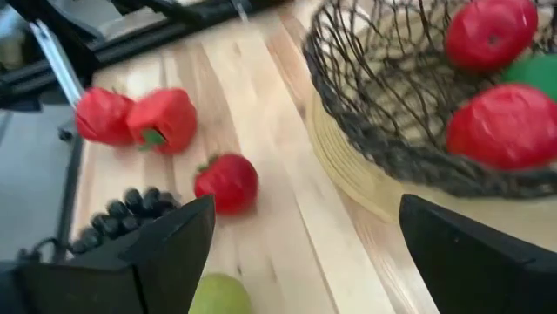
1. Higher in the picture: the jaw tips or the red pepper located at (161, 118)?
the red pepper located at (161, 118)
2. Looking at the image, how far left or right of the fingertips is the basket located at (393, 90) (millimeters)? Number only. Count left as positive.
-131
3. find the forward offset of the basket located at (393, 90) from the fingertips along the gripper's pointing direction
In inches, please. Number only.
10.7
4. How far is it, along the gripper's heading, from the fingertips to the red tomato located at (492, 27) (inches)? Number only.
8.5
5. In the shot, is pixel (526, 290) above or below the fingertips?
below
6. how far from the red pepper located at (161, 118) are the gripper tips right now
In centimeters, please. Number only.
28.5
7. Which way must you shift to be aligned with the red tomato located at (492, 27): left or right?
right
